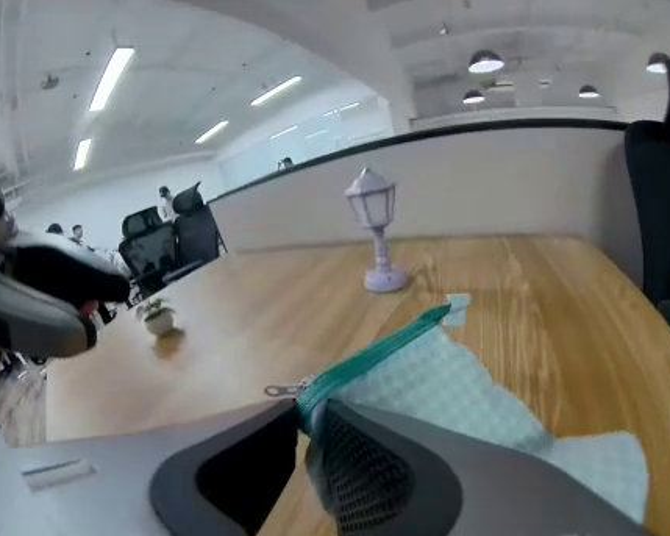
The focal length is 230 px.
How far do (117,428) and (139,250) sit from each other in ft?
5.461

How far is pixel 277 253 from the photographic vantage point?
78.7cm

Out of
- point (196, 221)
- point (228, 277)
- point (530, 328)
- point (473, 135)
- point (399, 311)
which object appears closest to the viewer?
point (530, 328)

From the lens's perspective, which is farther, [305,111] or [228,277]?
[305,111]

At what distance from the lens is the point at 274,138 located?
5.301 meters

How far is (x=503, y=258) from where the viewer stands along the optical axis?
0.401 m

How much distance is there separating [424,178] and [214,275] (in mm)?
691

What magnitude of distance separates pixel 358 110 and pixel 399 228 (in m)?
5.311

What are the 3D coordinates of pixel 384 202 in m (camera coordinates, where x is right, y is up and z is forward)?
(0.073, 0.096, 0.341)

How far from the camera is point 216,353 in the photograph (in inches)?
12.72

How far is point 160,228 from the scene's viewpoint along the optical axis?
151.2 cm

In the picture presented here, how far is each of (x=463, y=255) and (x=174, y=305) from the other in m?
0.725

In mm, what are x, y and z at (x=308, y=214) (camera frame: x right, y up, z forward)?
(-84, 172, 753)

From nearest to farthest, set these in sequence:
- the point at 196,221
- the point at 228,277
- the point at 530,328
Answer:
the point at 530,328, the point at 228,277, the point at 196,221

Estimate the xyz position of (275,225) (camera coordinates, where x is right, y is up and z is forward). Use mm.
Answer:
(-213, 155, 834)

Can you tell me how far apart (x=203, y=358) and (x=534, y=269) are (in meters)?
0.564

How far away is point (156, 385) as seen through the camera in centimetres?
27.0

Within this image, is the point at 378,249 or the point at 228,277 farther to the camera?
the point at 228,277

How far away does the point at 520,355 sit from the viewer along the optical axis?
205 millimetres

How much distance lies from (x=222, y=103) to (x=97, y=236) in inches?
169.88

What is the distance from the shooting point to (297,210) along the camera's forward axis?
0.764 m

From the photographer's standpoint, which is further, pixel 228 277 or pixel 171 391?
pixel 228 277

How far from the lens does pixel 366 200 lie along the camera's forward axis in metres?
0.340
